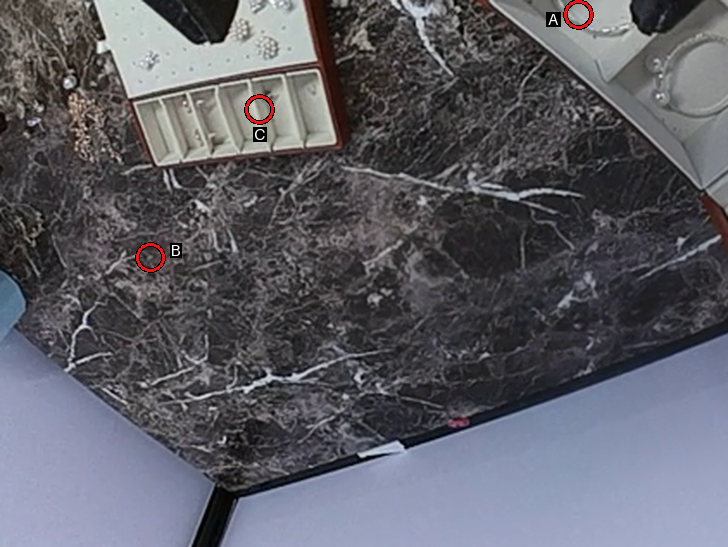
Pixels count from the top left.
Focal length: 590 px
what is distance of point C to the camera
0.381 m, roughly.
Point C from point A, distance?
approx 0.210 m
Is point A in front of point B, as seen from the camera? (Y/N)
Y
